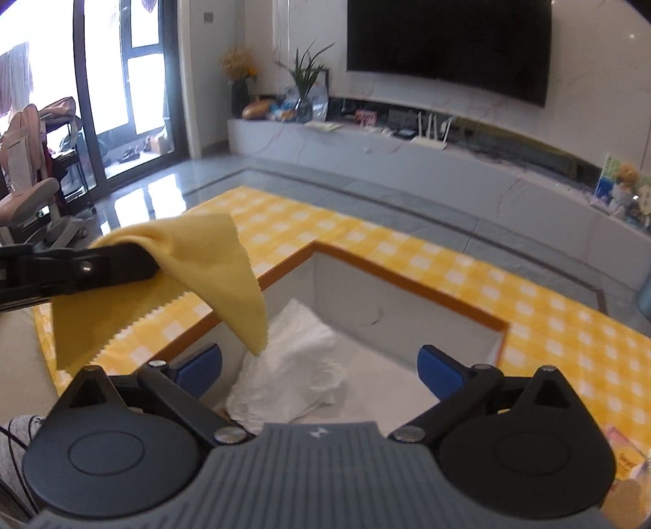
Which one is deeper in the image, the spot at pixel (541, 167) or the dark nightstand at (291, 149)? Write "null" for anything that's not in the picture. null
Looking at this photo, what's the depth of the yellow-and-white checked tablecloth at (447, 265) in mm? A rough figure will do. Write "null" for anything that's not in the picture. 470 mm
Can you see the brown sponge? No
